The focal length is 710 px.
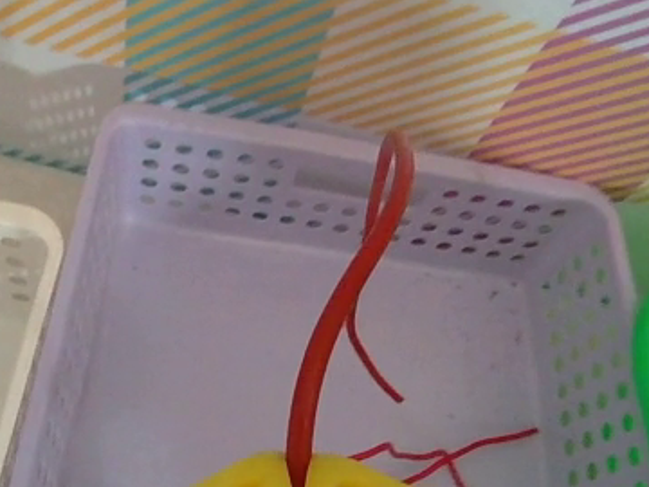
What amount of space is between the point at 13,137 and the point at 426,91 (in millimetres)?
232

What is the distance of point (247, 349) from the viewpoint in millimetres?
359

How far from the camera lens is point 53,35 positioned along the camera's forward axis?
0.32m

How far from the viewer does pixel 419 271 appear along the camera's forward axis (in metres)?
0.41

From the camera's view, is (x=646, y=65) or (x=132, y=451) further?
(x=132, y=451)

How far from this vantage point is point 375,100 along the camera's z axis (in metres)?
0.33

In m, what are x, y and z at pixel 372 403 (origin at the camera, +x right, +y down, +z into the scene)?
(0.024, 0.081, 0.362)

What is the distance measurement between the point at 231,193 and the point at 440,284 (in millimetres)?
132

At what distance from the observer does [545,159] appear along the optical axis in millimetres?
356

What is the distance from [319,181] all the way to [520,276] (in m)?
0.14

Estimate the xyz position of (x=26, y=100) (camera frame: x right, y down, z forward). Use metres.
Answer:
(-0.157, -0.075, 0.363)

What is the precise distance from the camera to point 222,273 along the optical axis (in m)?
0.38

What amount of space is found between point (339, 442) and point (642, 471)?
0.440 ft

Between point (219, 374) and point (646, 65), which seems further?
point (219, 374)

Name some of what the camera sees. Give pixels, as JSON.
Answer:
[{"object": "red cable", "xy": [332, 318]}]

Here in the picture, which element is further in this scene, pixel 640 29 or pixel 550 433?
pixel 550 433

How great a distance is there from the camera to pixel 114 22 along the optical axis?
1.026ft

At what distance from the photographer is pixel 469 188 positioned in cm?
35.4
